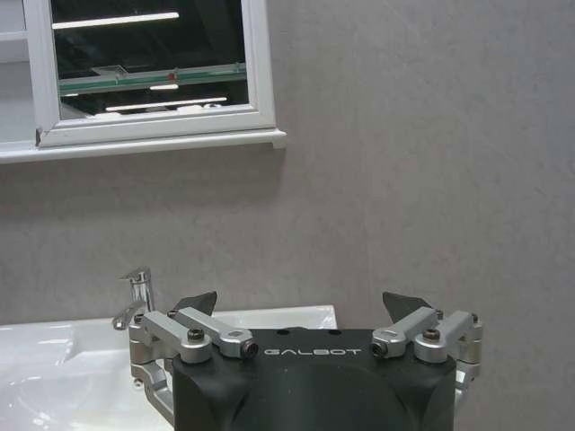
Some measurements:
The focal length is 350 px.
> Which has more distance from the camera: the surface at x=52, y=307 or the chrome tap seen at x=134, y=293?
the surface at x=52, y=307
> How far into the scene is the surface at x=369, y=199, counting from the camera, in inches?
roughly 29.7 inches
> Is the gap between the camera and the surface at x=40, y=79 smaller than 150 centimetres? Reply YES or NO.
YES
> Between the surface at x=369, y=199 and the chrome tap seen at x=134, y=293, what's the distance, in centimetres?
roughly 52.3 centimetres
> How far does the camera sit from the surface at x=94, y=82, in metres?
roughly 0.718 metres
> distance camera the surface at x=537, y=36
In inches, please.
roughly 27.8 inches
